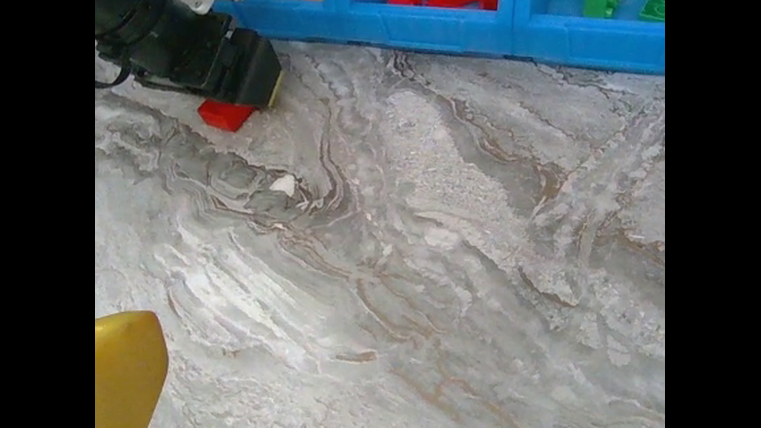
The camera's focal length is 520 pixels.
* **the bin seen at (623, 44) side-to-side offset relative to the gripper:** right by 0.154 meters
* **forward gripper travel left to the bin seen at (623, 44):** 0.301 meters
